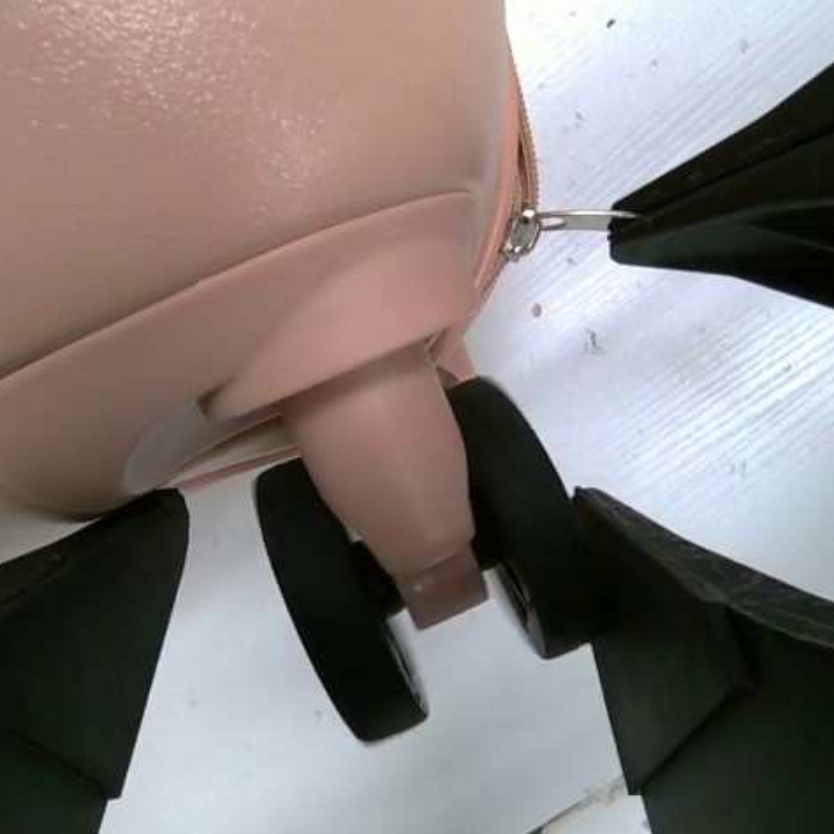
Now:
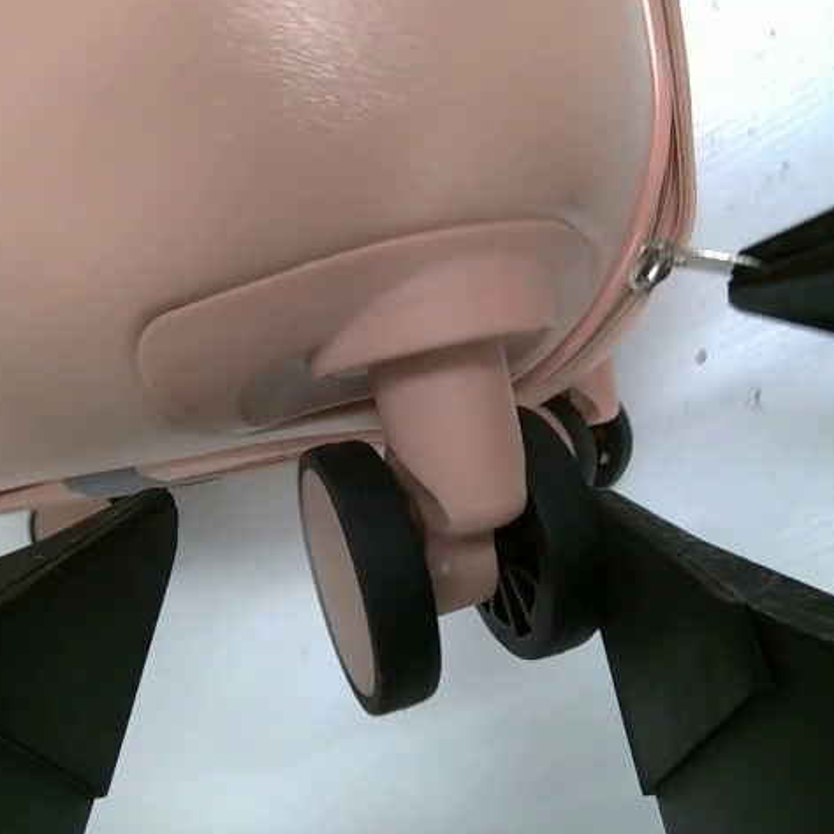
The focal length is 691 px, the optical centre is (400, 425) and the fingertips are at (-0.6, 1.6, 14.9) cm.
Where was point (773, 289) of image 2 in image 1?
[658, 238]
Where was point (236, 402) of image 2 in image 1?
[116, 468]
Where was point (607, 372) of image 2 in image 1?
[463, 342]
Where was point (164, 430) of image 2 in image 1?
[20, 518]
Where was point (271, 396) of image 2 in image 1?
[158, 451]
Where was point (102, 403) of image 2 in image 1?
out of view
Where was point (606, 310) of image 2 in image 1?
[484, 283]
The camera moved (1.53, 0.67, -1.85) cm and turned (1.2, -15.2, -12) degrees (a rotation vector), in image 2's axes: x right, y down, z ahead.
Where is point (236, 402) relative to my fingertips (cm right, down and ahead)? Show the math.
Match in image 1: (116, 468)
Lens distortion: small
With the camera's turn undone = (116, 468) rotated by (-1.2, 15.2, 12) degrees = (308, 441)
Shift in x = 308 - 236 = 72 px
Pixels from centre = 308 - 400 = -92 px
Depth = (focal length * move right - pixels from centre * move ahead) / shift = (691 * 1.53 - (-92) * (-1.85)) / 72 = (1057.23 - 170.2) / 72 = 887.03 / 72 = 12.3 cm
Right of the camera = (x - centre x) * depth / focal length = (236 - 400) * 12.3 / 691 = -2.9 cm
Down from the camera = (y - centre y) * depth / focal length = (402 - 425) * 12.3 / 691 = -0.4 cm
From the fingertips = (right, down, depth) - fingertips = (-2.9, -0.4, 12.3) - (-0.6, 1.6, 14.9) = (-2.3, -2.0, -2.6) cm
Between the fingers? no
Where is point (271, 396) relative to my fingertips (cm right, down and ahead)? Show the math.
Match in image 1: (158, 451)
Lens distortion: small
With the camera's turn undone = (158, 451) rotated by (-1.2, 15.2, 12) degrees = (348, 434)
Shift in x = 348 - 271 = 77 px
Pixels from centre = 348 - 400 = -52 px
Depth = (focal length * move right - pixels from centre * move ahead) / shift = (691 * 1.53 - (-52) * (-1.85)) / 77 = (1057.23 - 96.2) / 77 = 961.03 / 77 = 12.5 cm
Right of the camera = (x - centre x) * depth / focal length = (271 - 400) * 12.5 / 691 = -2.3 cm
Down from the camera = (y - centre y) * depth / focal length = (396 - 425) * 12.5 / 691 = -0.5 cm
From the fingertips = (right, down, depth) - fingertips = (-2.3, -0.5, 12.5) - (-0.6, 1.6, 14.9) = (-1.7, -2.1, -2.4) cm
Between the fingers? no
